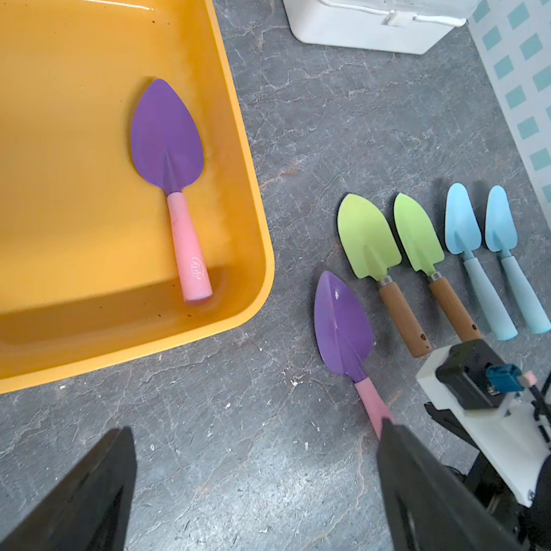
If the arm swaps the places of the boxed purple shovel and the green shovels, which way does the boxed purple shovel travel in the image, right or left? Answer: right
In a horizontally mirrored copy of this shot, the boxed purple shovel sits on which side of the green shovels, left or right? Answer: right
